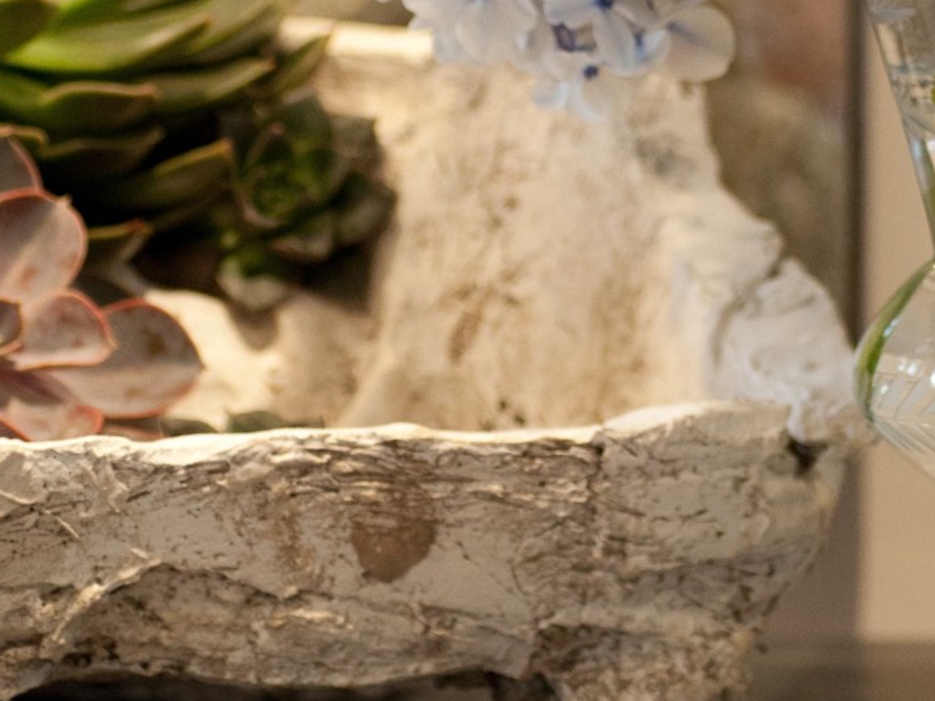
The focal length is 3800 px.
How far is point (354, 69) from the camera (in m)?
1.169
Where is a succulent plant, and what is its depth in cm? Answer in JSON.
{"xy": [295, 197], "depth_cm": 111.5}
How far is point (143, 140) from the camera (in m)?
1.079
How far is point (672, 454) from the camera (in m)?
0.937
